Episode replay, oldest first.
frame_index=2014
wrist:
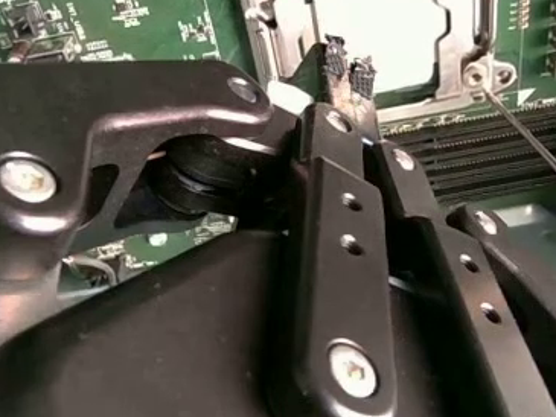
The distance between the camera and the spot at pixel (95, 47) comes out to 20.7 cm.
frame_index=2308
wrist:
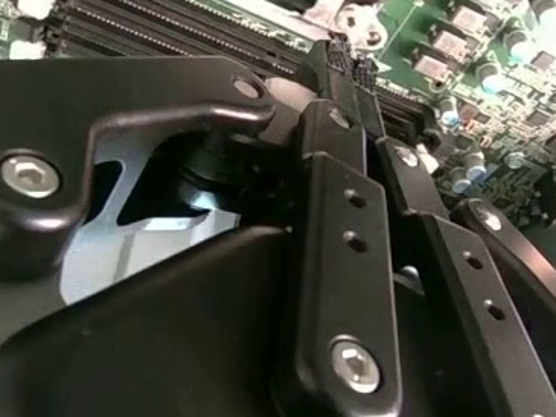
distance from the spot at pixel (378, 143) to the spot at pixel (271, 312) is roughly 6.7 cm
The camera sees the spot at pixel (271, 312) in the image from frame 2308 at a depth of 8.1 cm.
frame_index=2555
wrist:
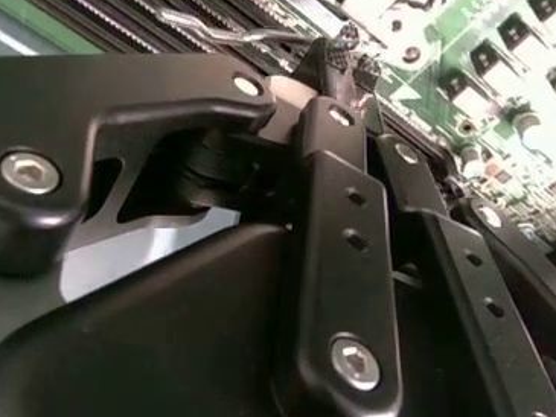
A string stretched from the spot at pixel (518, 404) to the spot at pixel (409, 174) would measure 6.2 cm.
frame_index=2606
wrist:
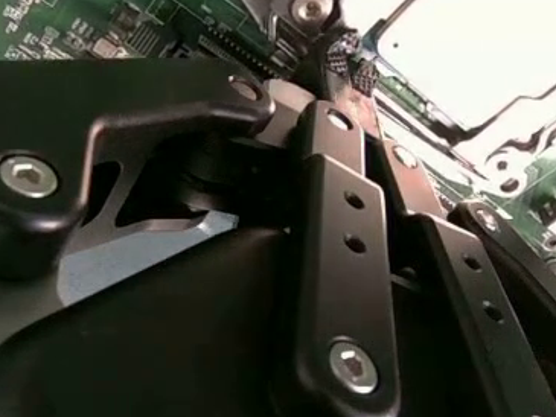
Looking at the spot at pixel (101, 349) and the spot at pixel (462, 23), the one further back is the spot at pixel (462, 23).
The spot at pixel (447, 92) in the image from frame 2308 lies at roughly 22.5 cm from the camera.
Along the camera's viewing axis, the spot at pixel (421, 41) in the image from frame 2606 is 13.9 cm out.
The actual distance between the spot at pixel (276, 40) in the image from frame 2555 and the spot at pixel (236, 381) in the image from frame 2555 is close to 11.8 cm.
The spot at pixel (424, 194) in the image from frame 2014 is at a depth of 12.5 cm.
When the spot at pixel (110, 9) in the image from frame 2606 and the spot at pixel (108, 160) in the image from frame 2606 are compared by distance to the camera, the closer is the spot at pixel (108, 160) in the image from frame 2606.
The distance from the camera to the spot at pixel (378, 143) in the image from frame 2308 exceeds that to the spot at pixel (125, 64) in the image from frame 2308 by 3.0 cm.
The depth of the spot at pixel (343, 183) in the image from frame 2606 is 10.3 cm.
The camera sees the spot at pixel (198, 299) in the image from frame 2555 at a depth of 7.8 cm.
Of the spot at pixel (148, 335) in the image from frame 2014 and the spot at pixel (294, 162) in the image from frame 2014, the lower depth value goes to the spot at pixel (148, 335) in the image from frame 2014.
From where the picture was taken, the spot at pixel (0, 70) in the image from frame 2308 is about 9.0 cm away.
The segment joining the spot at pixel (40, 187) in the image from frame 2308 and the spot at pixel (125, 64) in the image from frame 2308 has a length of 3.8 cm.
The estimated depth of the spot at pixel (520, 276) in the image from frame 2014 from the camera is 11.6 cm.
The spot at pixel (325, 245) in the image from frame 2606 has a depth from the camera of 8.6 cm.
